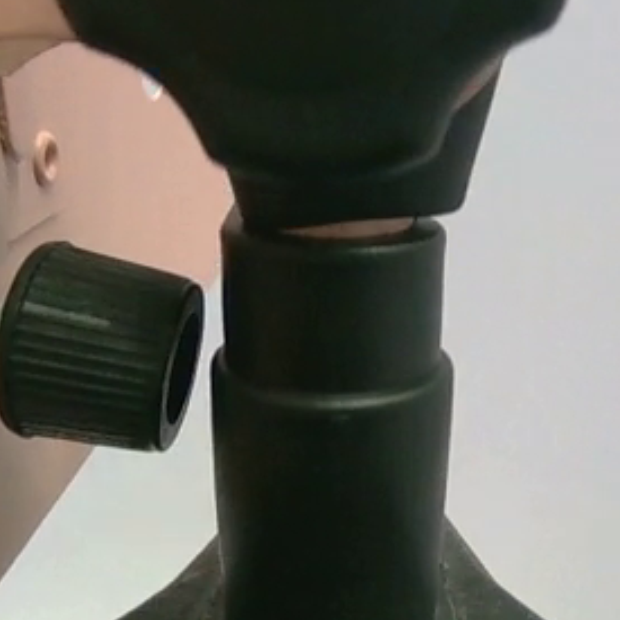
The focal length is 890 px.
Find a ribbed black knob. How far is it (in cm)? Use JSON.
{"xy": [98, 341], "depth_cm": 10.4}
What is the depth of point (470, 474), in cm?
49.0
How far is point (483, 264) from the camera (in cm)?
46.3
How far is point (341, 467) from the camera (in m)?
0.076
